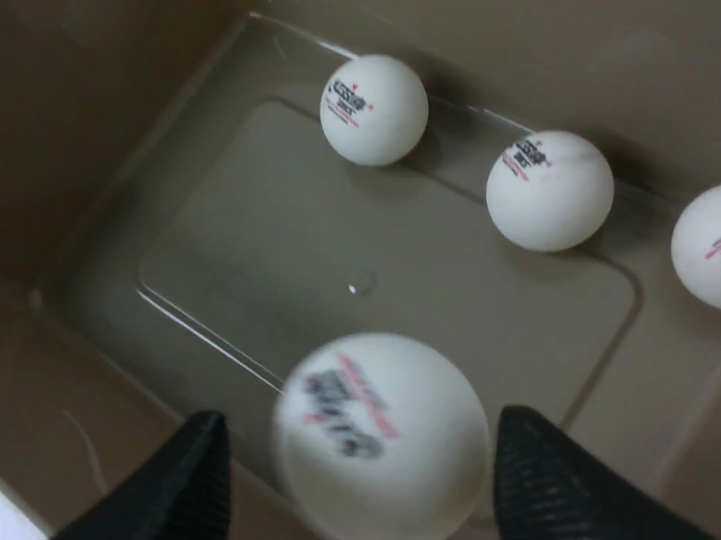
i need the depth for the spot at pixel (524, 217)
Use inches. Reply in plain English. The scene depth at the spot at pixel (524, 217) is 8.5in.
How far from the camera would you say the spot at pixel (633, 322) is, in inches? Reply in plain English. Measured from the camera, the spot at pixel (633, 322) is 8.9in away.
So how far away from us is the spot at pixel (205, 370) in this picture, in inches? Reply in plain English. The estimated depth of the spot at pixel (205, 370) from the camera is 9.9in.
Can you tell how far the spot at pixel (95, 340) is from the camera, in inches? Reply in plain English. The spot at pixel (95, 340) appears at a camera distance of 10.4in.
the spot at pixel (493, 371) vs the spot at pixel (136, 117), which is further away
Reply in plain English. Of the spot at pixel (493, 371) and the spot at pixel (136, 117), the more distant from the viewpoint is the spot at pixel (136, 117).
Is the spot at pixel (37, 335) less than 15in from the camera? Write 1 for yes and 0 for no. 1
